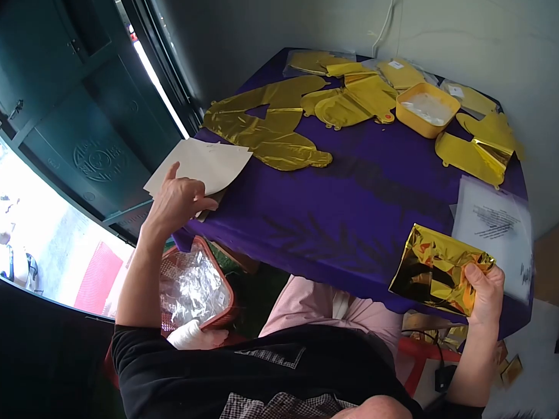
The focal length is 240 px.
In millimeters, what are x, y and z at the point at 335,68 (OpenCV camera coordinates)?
(170, -455, 642)

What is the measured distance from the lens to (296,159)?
49.0 centimetres

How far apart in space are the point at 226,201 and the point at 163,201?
6.08 inches

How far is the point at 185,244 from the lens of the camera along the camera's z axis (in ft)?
2.261

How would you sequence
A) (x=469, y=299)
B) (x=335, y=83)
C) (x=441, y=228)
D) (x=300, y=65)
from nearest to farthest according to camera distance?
(x=469, y=299) < (x=441, y=228) < (x=335, y=83) < (x=300, y=65)

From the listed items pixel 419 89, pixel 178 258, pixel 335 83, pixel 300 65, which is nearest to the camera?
pixel 419 89

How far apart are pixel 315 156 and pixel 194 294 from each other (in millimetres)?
824

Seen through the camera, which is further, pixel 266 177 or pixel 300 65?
pixel 300 65

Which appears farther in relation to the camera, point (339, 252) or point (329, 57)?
point (329, 57)

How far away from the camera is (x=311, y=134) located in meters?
0.525

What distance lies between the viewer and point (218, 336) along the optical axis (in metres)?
0.900

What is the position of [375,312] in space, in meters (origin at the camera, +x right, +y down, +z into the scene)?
(0.242, 0.265, 0.525)

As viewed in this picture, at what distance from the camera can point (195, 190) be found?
35.8 centimetres

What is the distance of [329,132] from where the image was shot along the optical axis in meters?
0.523

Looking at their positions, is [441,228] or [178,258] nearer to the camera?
[441,228]

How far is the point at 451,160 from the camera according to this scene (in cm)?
42.8

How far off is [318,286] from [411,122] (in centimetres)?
46.7

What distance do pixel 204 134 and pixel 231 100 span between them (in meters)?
0.156

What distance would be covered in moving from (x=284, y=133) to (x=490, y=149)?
1.837 ft

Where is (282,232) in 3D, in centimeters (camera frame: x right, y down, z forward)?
(0.5, 4.1, 41.6)

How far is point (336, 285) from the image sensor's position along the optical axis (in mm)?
466

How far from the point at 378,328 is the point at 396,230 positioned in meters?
0.268

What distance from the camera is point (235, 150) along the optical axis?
1.657ft
